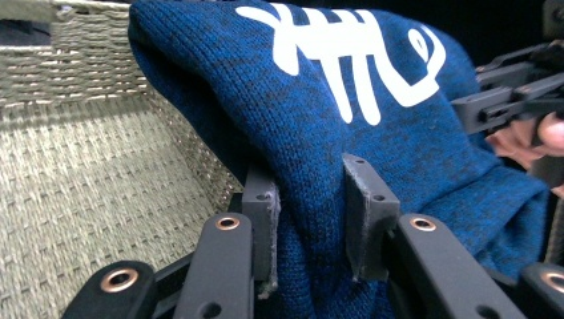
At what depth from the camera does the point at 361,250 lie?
0.259ft

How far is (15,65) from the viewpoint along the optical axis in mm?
269

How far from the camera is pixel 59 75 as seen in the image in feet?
0.96

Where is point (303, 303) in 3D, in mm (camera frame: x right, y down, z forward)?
(7, 43, 87)

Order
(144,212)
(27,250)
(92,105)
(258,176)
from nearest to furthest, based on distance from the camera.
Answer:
(258,176), (27,250), (144,212), (92,105)

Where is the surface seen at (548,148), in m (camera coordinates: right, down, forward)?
(0.202, -0.009, 0.218)

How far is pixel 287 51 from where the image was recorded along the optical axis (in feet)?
0.31

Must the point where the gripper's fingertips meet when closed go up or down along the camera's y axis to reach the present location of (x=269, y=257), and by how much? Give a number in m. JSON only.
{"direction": "down", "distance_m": 0.019}

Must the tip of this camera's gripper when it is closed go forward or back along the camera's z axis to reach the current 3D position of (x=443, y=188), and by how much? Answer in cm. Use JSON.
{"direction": "forward", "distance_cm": 3.2}

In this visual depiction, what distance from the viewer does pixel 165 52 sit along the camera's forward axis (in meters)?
0.09

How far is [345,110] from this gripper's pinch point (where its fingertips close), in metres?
0.03

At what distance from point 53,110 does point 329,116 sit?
0.34m

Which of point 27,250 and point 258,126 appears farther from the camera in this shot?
point 27,250

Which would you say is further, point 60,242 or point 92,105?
point 92,105

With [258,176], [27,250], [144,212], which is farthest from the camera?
[144,212]

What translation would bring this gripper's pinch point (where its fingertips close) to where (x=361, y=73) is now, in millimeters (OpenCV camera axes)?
(27, -47, 20)

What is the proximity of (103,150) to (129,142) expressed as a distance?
2.7cm

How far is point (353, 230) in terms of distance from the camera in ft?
0.28

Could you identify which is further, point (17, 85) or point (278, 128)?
point (17, 85)

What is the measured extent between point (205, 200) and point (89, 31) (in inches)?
7.94

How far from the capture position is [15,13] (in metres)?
0.24

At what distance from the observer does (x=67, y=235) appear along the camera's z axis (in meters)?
0.24

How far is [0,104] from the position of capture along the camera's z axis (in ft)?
0.93

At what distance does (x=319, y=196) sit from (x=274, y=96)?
0.03 metres

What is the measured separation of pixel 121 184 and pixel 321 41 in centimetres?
24.8

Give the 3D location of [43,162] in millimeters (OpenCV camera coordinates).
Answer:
(-223, 3, 267)

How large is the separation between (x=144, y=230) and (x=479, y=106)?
279 mm
